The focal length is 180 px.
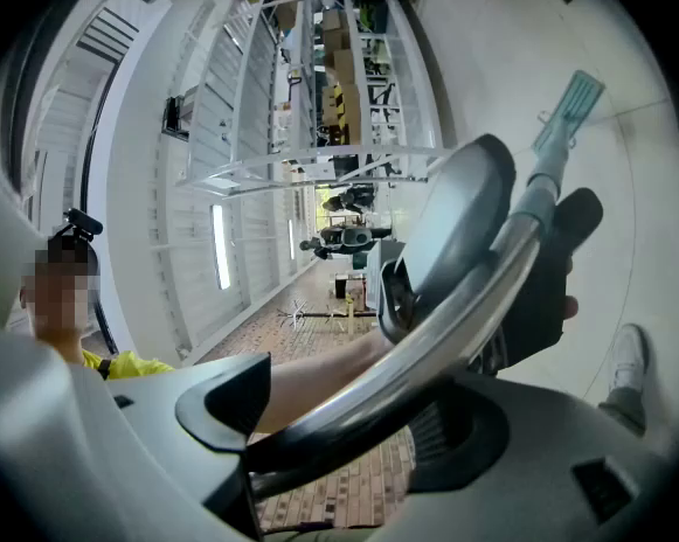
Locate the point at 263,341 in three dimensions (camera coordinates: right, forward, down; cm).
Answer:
(-101.4, 215.6, 94.7)

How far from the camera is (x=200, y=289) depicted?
2.248 m

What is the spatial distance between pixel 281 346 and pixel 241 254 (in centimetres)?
213.2

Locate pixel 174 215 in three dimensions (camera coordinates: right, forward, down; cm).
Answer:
(-217.8, 177.2, -74.8)

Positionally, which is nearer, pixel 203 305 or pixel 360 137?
pixel 360 137

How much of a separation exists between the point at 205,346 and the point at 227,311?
3.354 feet

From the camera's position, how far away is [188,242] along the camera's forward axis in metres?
2.034

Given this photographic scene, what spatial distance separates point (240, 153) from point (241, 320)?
8.379 ft

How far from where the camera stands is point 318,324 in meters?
2.634

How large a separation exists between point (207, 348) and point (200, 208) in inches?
81.40

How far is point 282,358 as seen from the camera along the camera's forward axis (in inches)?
72.64

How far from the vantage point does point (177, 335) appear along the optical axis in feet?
5.692

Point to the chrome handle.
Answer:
(473, 298)

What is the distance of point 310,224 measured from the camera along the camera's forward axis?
15.291 feet

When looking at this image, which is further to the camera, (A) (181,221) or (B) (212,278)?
(B) (212,278)

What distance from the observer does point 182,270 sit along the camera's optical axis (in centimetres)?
193.2

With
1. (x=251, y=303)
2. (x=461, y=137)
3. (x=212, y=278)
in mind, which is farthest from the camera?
(x=251, y=303)

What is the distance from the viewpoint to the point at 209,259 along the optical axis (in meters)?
2.480
